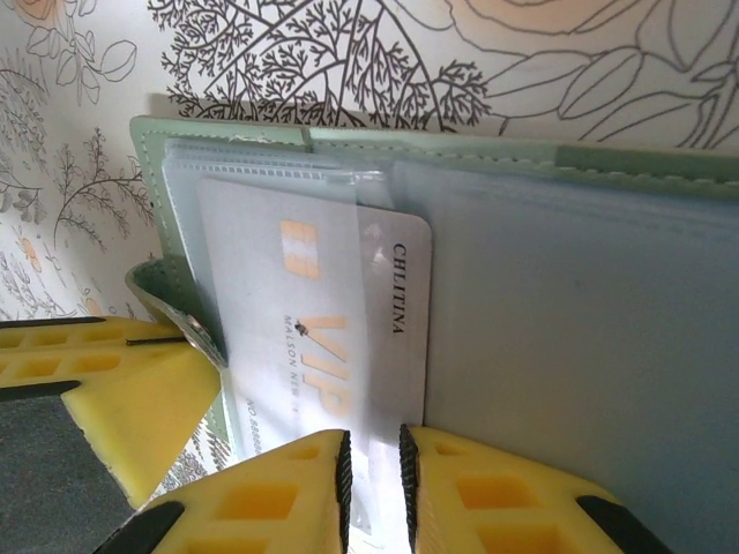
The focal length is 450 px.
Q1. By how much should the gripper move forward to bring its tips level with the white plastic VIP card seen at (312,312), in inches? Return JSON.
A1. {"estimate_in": 0.5}

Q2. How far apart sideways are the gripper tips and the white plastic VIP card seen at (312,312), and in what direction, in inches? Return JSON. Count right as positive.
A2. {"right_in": -0.5}

